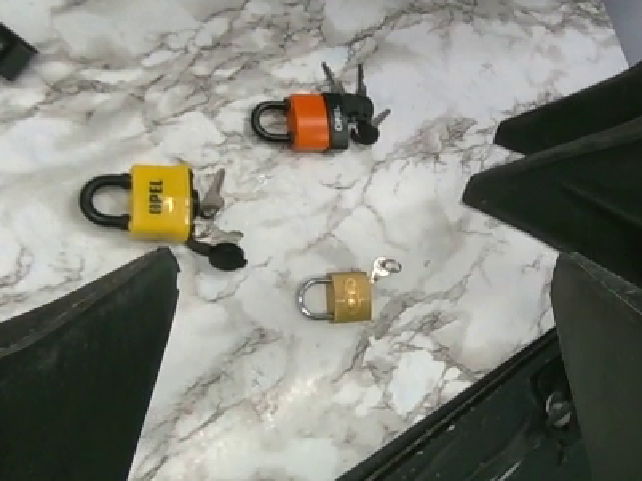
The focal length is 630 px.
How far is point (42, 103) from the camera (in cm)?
38.2
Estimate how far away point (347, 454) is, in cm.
44.0
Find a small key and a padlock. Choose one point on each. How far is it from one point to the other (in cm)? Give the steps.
Small key: at (384, 266), depth ~ 49.7 cm
Padlock: at (348, 290), depth ~ 45.6 cm
Gap in the image plane ~ 2.8 cm
Depth gap = 49.7 - 45.6 = 4.1 cm
Straight-line distance = sqrt(gap in the image plane**2 + depth gap**2) = sqrt(2.8**2 + 4.1**2) = 5.0 cm
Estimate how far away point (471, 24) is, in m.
0.626
